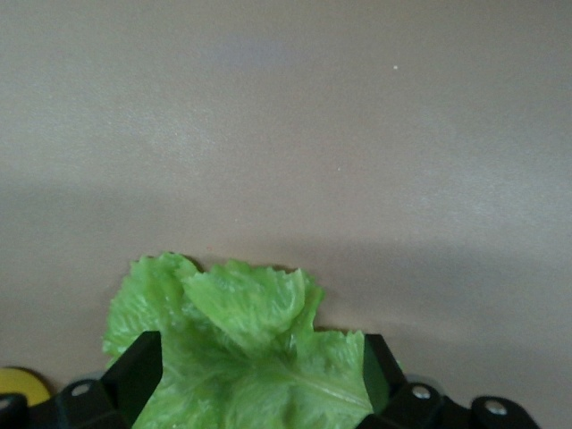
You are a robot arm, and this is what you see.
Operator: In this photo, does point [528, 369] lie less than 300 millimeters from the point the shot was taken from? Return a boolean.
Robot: true
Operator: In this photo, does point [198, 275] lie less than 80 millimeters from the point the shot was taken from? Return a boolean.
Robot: false
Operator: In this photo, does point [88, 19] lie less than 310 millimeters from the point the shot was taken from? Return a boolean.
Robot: true
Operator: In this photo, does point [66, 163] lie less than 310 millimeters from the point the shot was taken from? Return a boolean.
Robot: true
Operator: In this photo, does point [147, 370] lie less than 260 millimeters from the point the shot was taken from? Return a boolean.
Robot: true
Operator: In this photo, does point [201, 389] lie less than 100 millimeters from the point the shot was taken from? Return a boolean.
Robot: false
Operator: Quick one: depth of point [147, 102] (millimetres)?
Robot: 173
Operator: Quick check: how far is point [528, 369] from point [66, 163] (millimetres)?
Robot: 267
